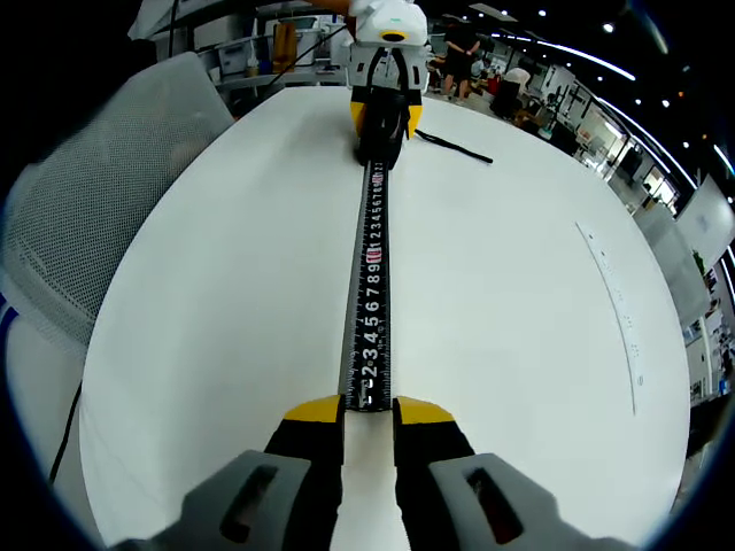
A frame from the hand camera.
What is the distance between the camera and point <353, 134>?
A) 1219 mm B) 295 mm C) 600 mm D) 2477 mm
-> B) 295 mm
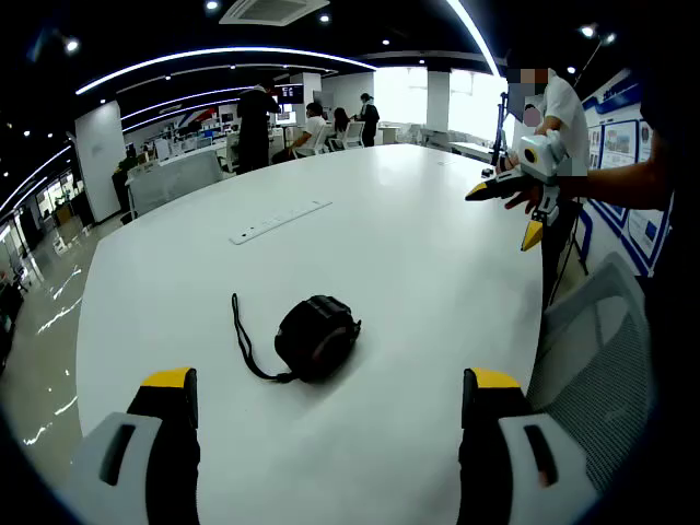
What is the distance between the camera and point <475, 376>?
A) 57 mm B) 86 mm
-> B) 86 mm
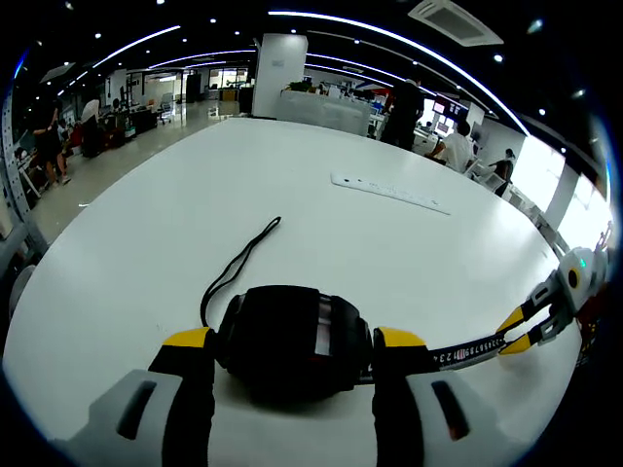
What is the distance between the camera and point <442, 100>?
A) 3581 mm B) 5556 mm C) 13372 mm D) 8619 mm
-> A) 3581 mm
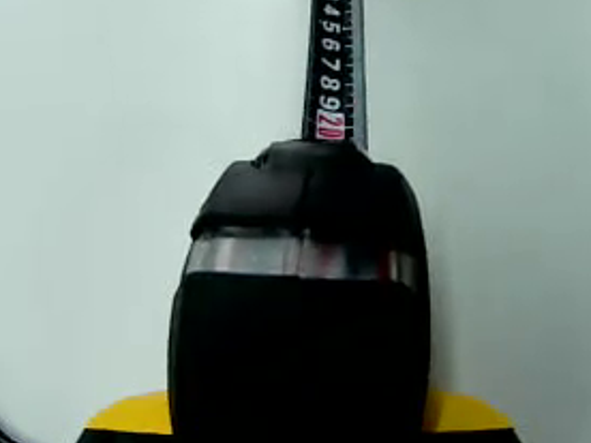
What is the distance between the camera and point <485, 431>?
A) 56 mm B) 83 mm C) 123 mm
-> B) 83 mm
